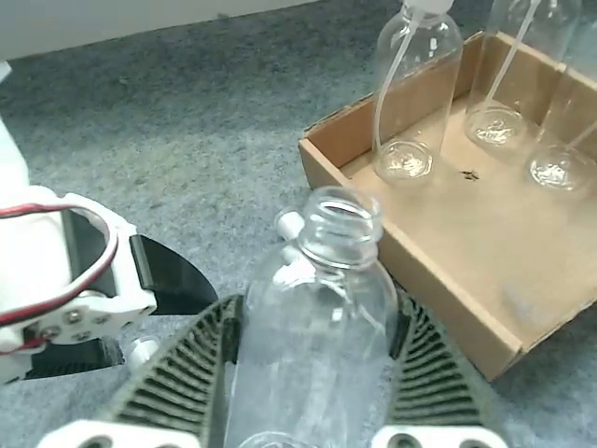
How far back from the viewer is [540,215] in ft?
0.783

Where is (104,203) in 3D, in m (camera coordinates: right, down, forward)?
(-0.138, -0.014, 0.283)

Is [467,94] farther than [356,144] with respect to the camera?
Yes

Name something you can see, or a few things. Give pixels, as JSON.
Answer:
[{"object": "open-necked bottle", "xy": [317, 280]}]

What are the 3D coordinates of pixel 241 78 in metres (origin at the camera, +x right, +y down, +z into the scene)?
(-0.055, -0.118, 0.341)

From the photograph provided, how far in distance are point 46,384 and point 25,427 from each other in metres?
0.021

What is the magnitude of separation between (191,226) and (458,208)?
16.3cm

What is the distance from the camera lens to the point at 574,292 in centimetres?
21.2

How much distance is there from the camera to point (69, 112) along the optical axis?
0.343 meters

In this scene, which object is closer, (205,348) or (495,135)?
(205,348)

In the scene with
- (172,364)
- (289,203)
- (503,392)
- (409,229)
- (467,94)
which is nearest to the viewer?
(172,364)

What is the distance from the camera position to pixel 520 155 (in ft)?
0.865

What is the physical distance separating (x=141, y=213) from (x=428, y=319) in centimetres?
21.9

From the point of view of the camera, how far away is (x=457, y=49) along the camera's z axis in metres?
0.198

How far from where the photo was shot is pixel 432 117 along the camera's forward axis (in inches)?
8.94

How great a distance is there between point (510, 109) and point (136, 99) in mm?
279

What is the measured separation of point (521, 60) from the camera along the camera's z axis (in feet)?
0.755

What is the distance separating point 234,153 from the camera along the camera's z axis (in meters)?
0.296
